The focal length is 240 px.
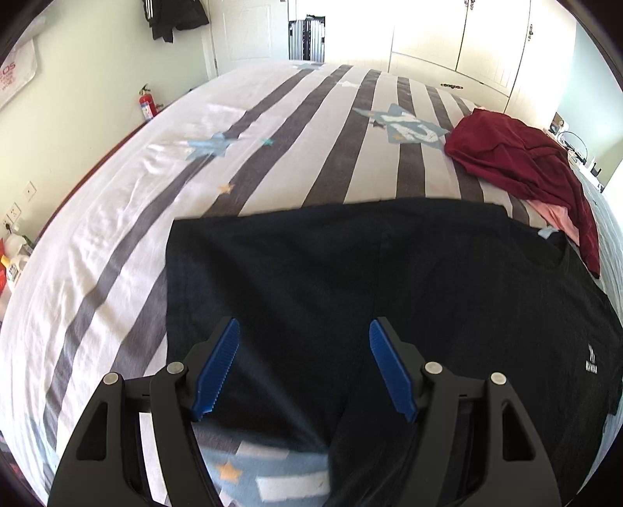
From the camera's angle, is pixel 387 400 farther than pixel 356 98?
No

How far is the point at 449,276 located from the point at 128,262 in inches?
13.52

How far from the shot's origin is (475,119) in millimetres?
358

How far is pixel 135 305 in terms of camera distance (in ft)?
0.635

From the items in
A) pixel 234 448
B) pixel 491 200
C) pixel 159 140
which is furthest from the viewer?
pixel 159 140

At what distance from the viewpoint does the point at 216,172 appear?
0.976ft

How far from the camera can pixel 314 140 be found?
338 millimetres

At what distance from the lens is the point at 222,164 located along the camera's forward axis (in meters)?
0.308

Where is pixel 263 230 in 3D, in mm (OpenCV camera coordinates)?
(-39, -23, 226)

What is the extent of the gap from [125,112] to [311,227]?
1.979 metres

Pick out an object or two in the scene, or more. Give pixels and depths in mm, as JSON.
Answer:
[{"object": "bed", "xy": [271, 164], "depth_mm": 304}]

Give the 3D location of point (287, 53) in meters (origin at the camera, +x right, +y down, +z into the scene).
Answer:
(-0.144, -1.725, 1.507)

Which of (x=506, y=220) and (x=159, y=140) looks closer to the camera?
(x=506, y=220)

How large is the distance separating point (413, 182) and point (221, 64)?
8.134 ft

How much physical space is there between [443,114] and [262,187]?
1.679ft

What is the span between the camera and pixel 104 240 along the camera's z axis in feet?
0.787

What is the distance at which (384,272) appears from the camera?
7.98 inches

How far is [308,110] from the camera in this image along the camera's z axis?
0.402m
